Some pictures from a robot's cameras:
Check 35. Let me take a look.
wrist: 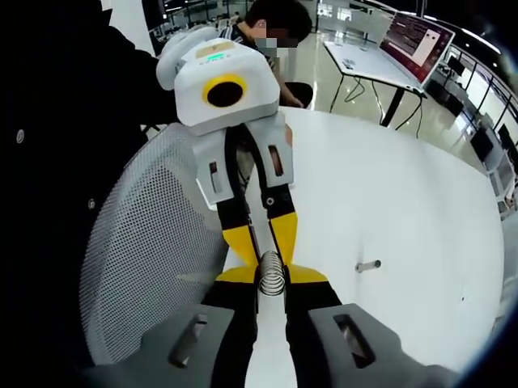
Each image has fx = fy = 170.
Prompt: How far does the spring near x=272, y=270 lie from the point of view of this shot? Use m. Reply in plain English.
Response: The distance between the camera and the spring near x=272, y=270 comes out to 0.108 m.

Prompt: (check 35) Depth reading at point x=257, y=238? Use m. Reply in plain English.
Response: The distance between the camera and point x=257, y=238 comes out to 0.264 m.

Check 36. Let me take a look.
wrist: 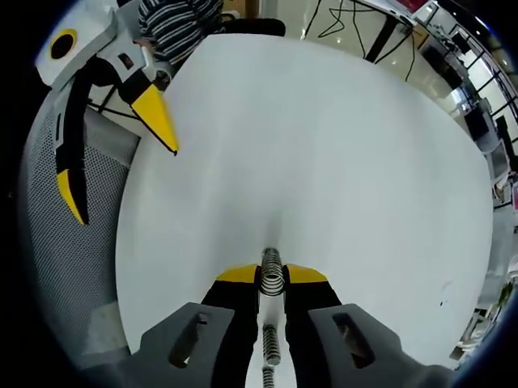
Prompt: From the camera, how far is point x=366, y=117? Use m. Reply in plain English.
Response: The camera sees point x=366, y=117 at a depth of 0.200 m.

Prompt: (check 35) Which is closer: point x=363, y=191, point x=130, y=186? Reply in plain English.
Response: Of point x=363, y=191 and point x=130, y=186, the lower depth value goes to point x=130, y=186.

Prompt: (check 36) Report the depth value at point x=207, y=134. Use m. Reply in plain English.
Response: From the lens, point x=207, y=134 is about 0.186 m away.

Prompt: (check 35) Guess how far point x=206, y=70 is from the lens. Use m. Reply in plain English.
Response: The camera depth at point x=206, y=70 is 0.075 m.

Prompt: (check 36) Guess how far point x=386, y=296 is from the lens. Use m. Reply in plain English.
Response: As far as I can tell, point x=386, y=296 is 0.150 m from the camera.

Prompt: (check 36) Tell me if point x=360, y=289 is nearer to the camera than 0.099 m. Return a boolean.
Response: false

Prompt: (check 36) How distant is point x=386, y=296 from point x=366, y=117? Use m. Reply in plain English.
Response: The real-world distance between point x=366, y=117 and point x=386, y=296 is approximately 0.251 m.

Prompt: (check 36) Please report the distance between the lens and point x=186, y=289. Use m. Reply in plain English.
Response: Point x=186, y=289 has a depth from the camera of 0.150 m.

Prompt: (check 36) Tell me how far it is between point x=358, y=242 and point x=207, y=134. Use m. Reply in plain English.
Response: From point x=358, y=242 to point x=207, y=134 it is 0.214 m.

